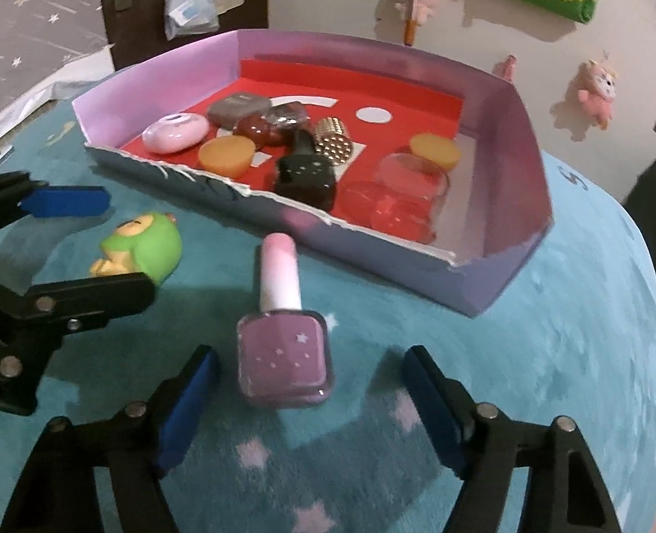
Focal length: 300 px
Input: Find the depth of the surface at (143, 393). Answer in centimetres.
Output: 10.4
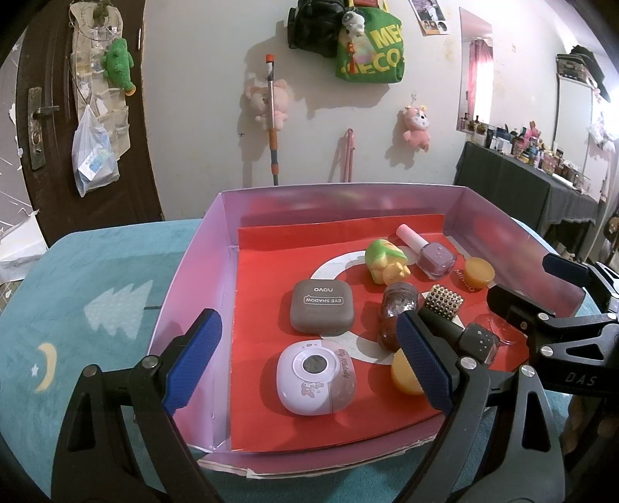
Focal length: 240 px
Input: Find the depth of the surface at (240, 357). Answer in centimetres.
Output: 15.3
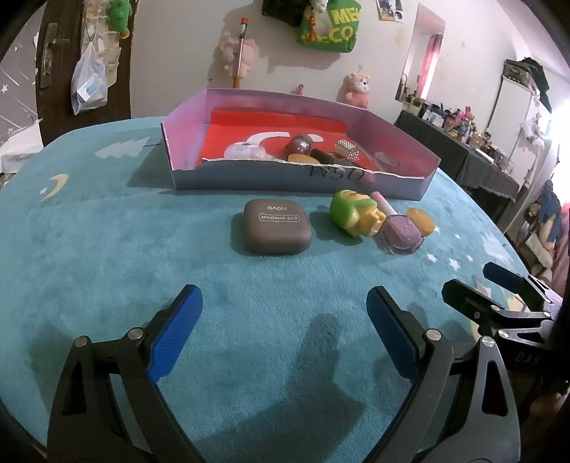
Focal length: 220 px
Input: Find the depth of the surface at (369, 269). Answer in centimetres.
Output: 16.1
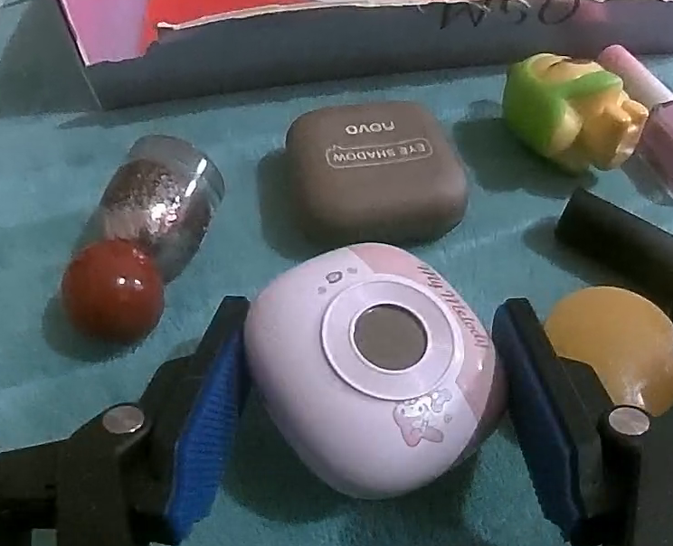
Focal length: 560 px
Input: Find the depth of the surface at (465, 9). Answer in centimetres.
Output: 17.2
